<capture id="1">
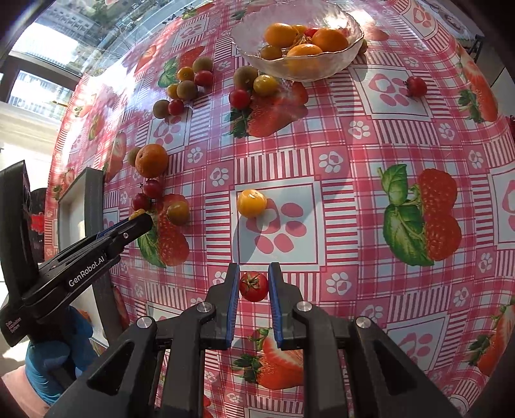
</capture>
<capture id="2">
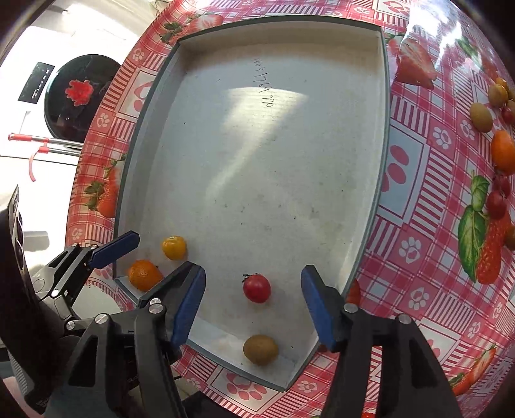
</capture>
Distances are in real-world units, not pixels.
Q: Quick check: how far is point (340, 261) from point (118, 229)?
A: 0.21 metres
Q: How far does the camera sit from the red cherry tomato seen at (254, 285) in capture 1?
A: 0.11 metres
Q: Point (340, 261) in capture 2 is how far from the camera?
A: 0.12 metres
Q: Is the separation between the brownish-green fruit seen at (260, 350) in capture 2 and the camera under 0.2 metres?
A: yes
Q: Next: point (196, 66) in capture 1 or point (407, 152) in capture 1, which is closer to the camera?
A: point (407, 152) in capture 1
